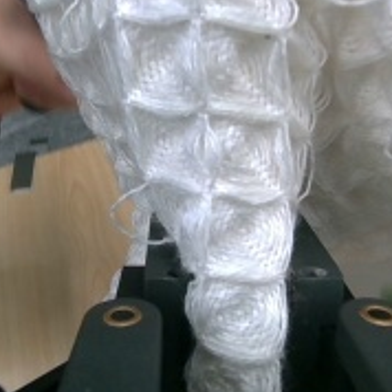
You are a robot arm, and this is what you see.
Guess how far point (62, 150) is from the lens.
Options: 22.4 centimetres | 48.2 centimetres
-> 48.2 centimetres
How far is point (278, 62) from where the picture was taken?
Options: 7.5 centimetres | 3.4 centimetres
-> 7.5 centimetres
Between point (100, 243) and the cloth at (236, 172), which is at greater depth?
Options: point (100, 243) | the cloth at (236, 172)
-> point (100, 243)
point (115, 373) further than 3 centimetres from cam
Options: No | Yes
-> Yes
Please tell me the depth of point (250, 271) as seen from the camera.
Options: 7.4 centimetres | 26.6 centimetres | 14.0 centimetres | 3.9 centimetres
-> 7.4 centimetres
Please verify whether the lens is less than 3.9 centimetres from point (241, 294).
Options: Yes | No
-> No
